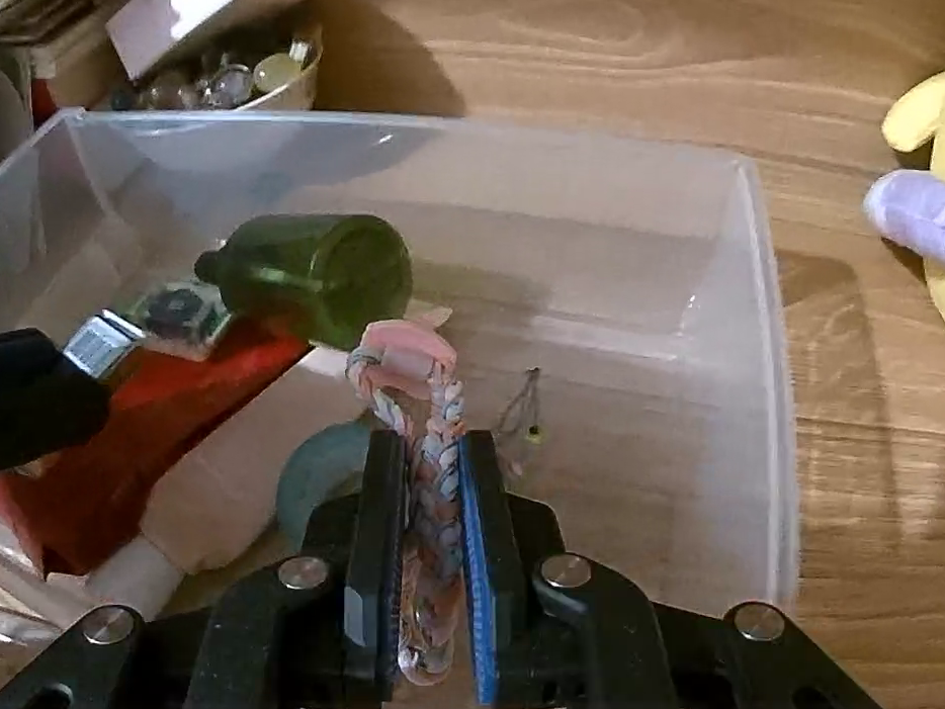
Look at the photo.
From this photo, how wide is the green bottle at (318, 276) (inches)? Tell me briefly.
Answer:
roughly 1.5 in
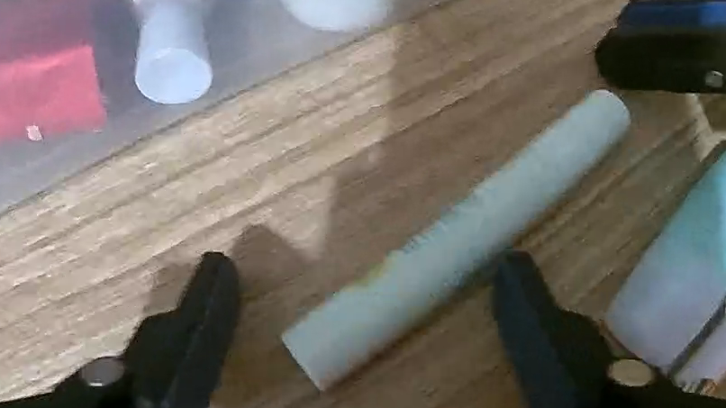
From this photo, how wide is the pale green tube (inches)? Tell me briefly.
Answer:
roughly 0.6 in
